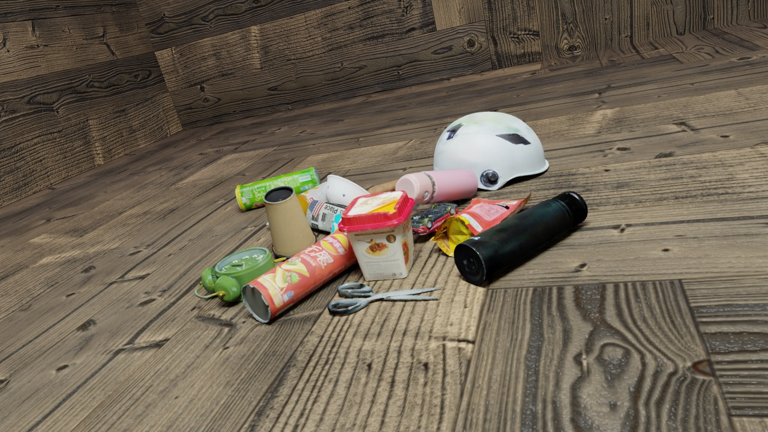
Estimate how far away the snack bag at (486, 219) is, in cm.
98.6
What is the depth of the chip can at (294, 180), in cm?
146.8
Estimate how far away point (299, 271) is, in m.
0.887
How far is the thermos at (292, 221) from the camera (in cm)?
108.3
